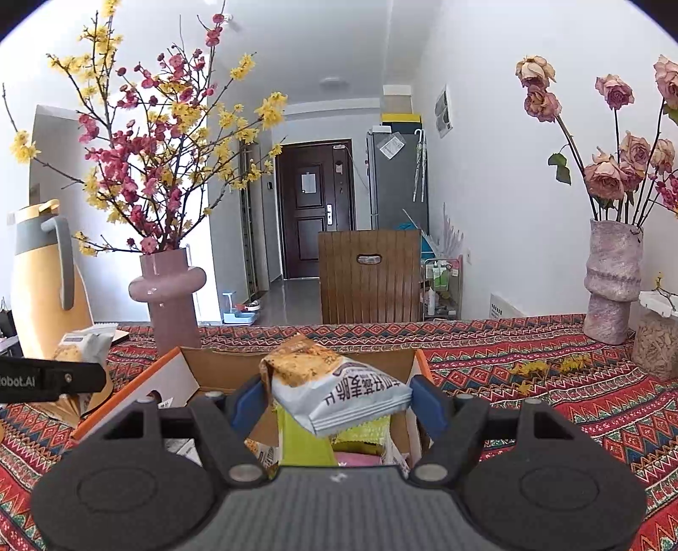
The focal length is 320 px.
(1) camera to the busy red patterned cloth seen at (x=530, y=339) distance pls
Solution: ~1.7 ft
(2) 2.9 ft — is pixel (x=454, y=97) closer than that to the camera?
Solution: No
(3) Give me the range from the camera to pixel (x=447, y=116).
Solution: ~6.0 ft
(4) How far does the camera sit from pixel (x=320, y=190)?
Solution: ~15.0 ft
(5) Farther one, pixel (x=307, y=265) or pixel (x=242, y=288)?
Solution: Pixel (x=307, y=265)
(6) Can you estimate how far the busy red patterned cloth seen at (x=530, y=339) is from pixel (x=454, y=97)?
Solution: ~6.0 ft
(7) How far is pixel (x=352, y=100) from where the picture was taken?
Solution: ~12.1 ft
